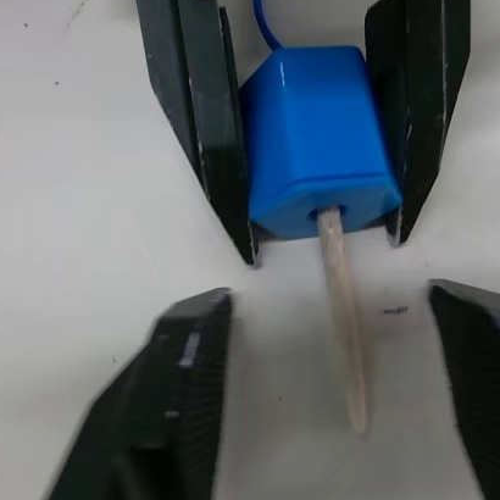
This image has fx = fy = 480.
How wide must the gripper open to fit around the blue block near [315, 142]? Approximately 2.6cm.
